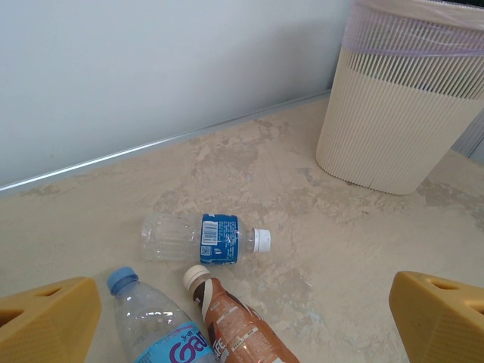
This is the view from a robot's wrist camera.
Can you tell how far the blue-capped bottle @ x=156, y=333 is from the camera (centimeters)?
28.1 centimeters.
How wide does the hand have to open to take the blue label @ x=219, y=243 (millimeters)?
44 millimeters.
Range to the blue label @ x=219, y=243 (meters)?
0.353 meters.
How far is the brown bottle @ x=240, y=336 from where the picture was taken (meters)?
0.276 meters.
